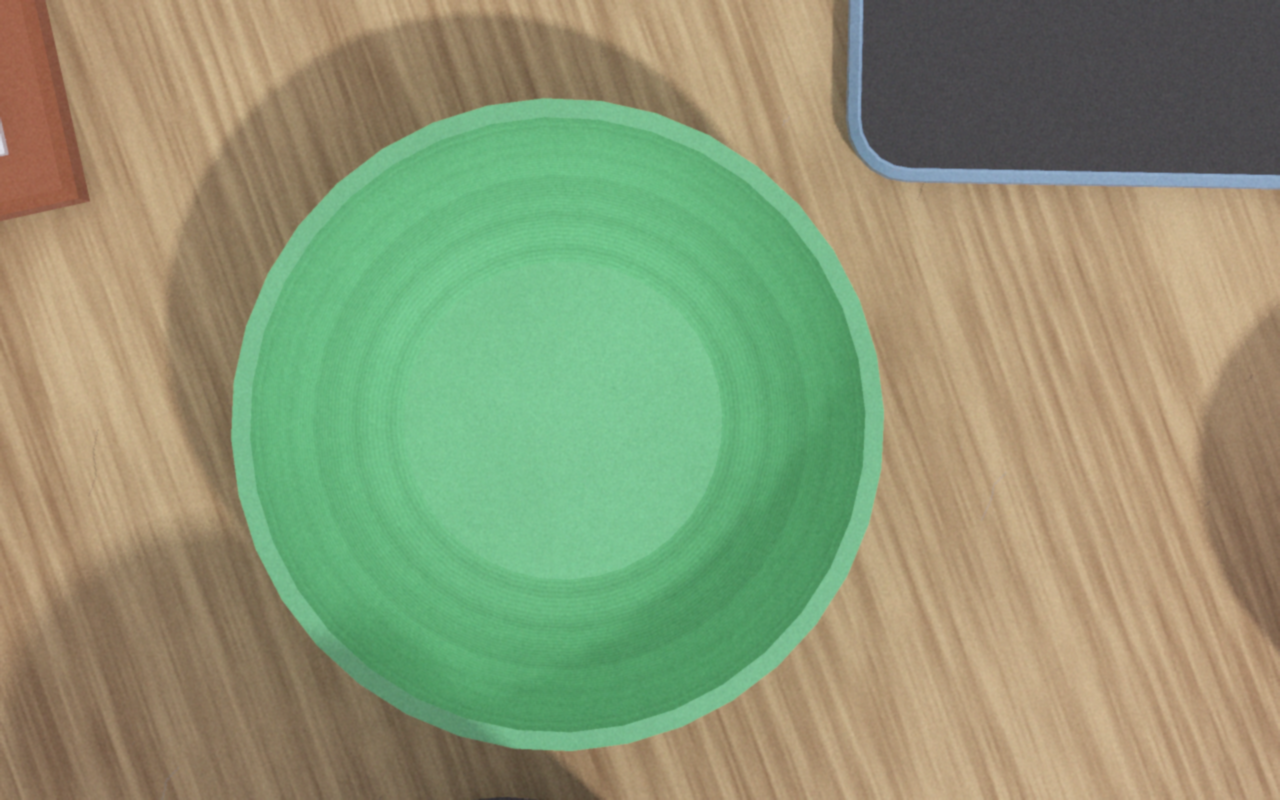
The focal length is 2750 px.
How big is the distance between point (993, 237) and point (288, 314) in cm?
12.3

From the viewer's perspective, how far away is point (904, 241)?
0.48m

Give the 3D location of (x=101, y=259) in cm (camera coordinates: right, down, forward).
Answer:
(-9.3, -2.4, 47.6)

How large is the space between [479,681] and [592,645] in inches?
0.84

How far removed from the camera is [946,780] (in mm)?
478

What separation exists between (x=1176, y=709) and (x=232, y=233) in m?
0.18

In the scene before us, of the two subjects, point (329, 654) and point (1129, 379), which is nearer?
point (329, 654)

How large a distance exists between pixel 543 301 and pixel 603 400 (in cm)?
2.0

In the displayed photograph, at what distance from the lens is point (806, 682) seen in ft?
1.57

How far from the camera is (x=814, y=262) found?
44.3 cm

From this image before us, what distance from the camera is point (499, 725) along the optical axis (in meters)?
0.44

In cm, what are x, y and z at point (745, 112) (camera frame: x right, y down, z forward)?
(1.8, -5.0, 47.6)

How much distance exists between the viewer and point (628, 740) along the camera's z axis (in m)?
0.44

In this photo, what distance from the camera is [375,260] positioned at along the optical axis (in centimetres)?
45.9

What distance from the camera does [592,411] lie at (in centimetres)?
47.3

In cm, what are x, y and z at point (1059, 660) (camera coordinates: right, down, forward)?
(7.3, 4.5, 47.7)

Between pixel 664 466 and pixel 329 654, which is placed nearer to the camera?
pixel 329 654

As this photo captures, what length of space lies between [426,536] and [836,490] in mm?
72

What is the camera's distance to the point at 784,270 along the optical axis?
0.45 meters

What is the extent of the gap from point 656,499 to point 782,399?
0.03 meters
